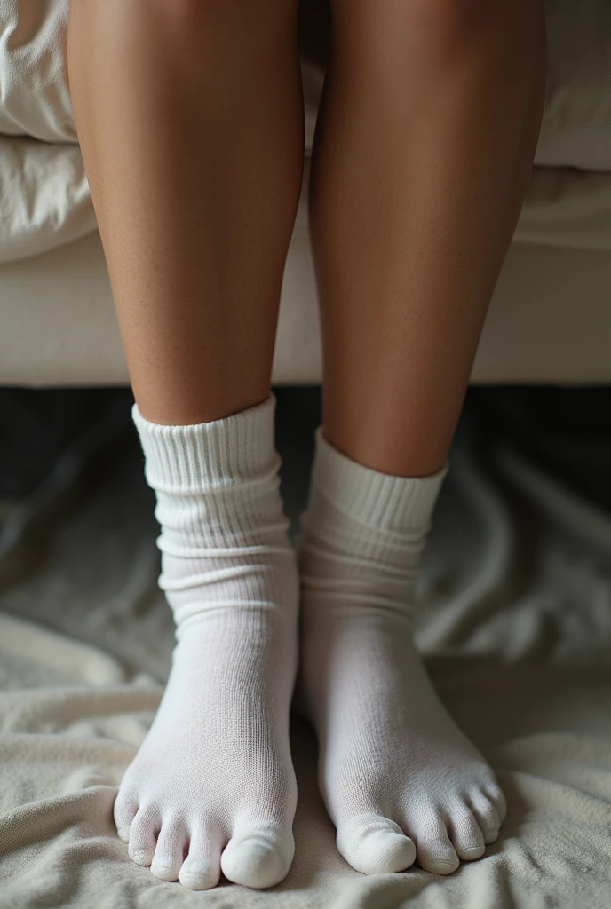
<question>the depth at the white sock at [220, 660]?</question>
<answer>740 mm</answer>
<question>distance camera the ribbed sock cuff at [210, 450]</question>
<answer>735 mm</answer>
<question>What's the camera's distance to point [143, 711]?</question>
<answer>808 mm</answer>
